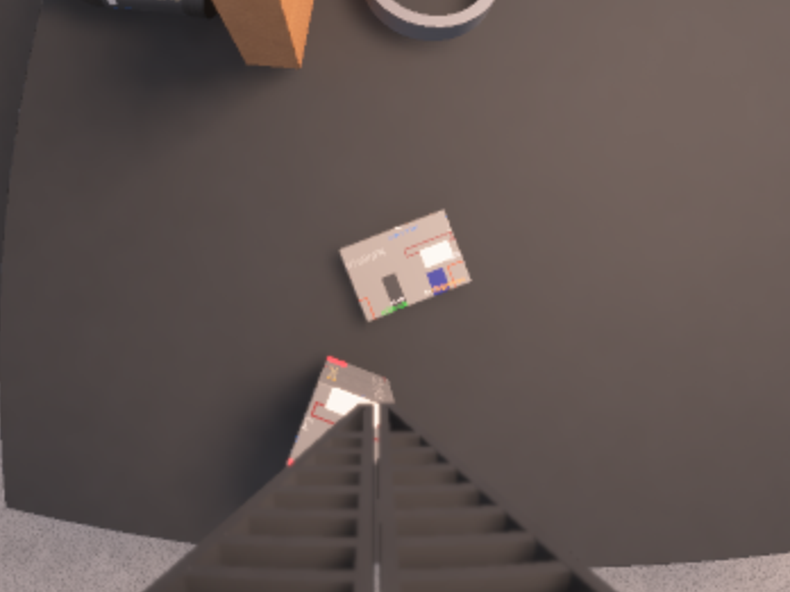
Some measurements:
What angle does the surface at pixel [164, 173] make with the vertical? 90 deg.
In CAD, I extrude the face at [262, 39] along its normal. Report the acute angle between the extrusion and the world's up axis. 90 deg.
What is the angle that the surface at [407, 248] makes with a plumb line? 90 deg.
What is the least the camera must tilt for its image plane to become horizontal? 4 deg.
